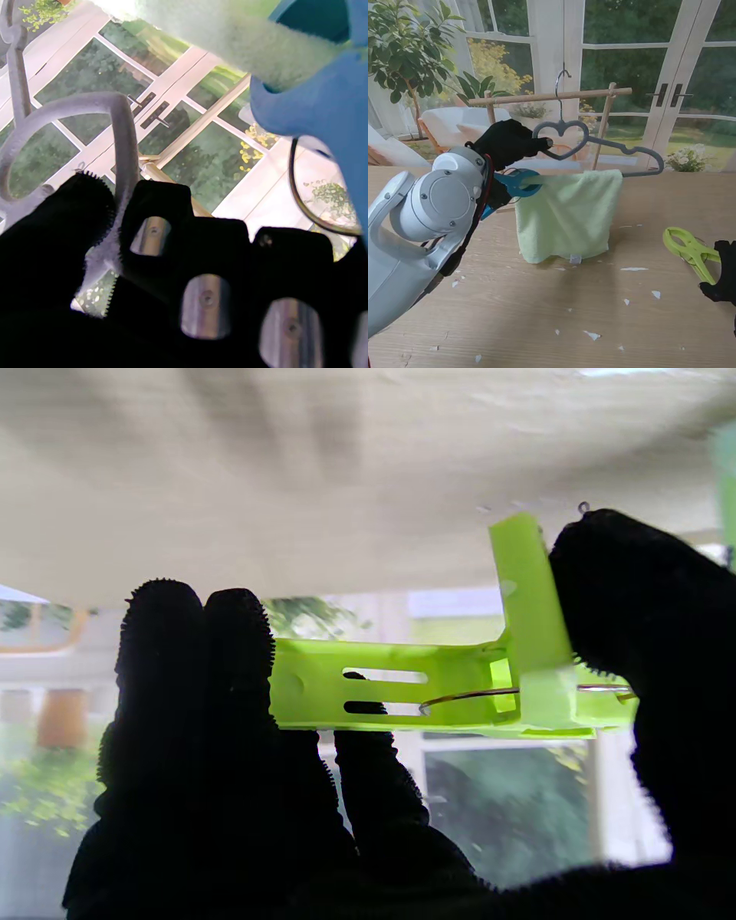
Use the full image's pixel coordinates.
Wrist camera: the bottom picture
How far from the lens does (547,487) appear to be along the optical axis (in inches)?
12.64

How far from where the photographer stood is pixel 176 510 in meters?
0.320

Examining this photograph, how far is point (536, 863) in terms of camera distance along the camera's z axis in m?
0.540

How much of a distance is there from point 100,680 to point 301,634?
0.293 meters

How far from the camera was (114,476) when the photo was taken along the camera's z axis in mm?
268

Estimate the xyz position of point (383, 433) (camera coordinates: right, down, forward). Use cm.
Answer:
(0.9, -12.2, 24.5)

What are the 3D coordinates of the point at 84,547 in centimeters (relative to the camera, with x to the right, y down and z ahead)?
(-26.8, -9.2, 38.0)

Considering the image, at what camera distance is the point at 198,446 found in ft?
0.800

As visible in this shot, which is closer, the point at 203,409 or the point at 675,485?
the point at 203,409

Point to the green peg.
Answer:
(435, 686)

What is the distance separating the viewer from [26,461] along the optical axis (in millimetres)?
243

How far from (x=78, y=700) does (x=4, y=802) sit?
17.1 centimetres

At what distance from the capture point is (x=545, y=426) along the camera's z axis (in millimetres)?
248

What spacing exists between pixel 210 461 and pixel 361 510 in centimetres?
12.4

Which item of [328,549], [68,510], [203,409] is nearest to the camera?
[203,409]

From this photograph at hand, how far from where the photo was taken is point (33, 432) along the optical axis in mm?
219

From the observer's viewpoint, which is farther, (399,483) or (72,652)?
(72,652)

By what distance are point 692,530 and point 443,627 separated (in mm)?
298
